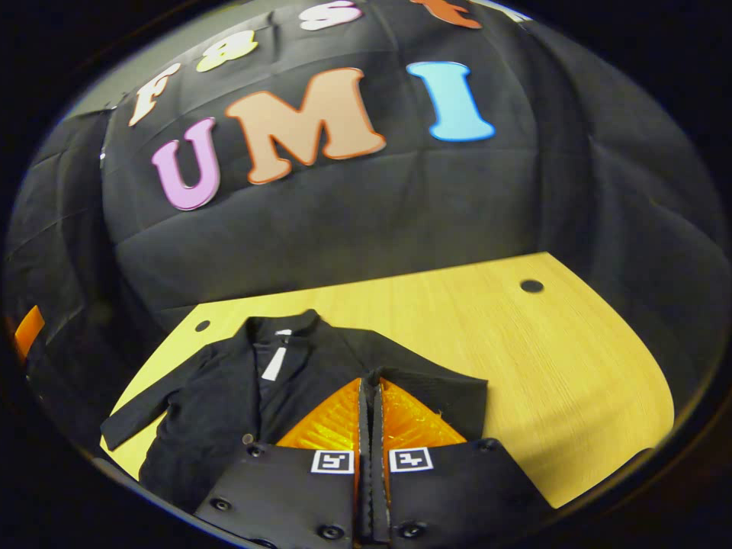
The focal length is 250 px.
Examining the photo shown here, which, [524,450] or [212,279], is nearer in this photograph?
[524,450]

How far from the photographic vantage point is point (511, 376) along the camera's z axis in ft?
0.951

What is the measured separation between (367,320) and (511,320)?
284 mm

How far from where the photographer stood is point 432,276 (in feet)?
2.040

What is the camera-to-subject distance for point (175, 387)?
34.3 centimetres

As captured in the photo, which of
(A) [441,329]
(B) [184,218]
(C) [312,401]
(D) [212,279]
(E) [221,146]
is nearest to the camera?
(C) [312,401]

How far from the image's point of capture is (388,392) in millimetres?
124

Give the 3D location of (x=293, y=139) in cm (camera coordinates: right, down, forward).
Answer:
(-17.4, -38.7, 52.4)

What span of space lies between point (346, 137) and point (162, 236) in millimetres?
686

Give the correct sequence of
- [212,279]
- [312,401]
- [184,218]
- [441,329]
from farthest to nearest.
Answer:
[212,279], [184,218], [441,329], [312,401]

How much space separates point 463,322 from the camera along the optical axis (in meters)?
0.432

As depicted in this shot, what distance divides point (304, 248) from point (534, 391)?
2.089 ft

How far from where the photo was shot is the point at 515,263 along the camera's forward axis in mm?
592

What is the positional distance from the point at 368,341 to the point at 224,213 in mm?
573

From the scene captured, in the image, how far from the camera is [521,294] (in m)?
0.461

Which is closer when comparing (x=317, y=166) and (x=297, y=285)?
(x=317, y=166)

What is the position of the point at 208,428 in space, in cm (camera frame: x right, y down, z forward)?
(-25.3, 26.8, 26.4)

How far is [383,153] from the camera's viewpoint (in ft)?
1.797

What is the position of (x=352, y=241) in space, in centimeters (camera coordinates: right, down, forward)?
(-3.4, -10.1, 65.8)

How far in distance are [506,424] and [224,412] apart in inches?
16.38

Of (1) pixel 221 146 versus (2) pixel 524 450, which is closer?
(2) pixel 524 450

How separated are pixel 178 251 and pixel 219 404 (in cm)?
63.1

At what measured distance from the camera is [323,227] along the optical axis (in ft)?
2.111
